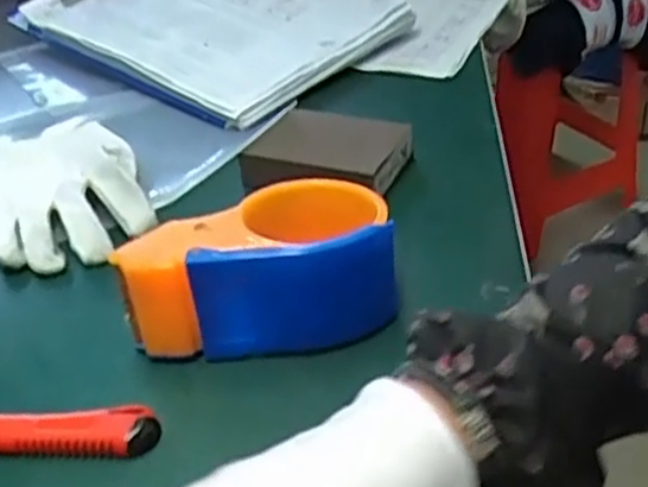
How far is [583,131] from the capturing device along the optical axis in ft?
7.51

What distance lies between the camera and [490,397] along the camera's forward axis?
0.901ft

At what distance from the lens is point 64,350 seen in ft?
1.47

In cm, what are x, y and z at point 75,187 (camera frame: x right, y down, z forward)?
(-16.1, -3.6, 54.3)

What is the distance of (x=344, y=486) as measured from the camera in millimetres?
255

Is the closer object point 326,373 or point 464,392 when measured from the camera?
point 464,392

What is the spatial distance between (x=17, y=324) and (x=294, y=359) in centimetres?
16.8

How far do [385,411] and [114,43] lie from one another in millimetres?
560

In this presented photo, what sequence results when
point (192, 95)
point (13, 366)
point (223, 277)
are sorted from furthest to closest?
point (192, 95)
point (13, 366)
point (223, 277)

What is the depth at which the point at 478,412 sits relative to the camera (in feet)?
0.89

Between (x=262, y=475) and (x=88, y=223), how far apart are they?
0.28 m

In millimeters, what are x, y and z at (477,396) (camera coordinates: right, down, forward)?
(53, 52, 276)

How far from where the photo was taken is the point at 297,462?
28.0 centimetres

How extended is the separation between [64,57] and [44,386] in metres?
0.44

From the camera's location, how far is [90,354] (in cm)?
44.1

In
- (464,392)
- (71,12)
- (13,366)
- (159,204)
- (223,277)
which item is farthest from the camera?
(71,12)

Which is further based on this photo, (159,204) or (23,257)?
(159,204)

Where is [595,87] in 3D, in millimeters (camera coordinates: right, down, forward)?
(833, -476, 2536)

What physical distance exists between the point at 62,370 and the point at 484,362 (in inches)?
9.87

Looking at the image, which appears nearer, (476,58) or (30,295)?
(30,295)

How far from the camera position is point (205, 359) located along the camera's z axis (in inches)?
16.52

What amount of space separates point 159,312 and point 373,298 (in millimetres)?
107

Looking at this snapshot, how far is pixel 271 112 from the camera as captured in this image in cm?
64.7
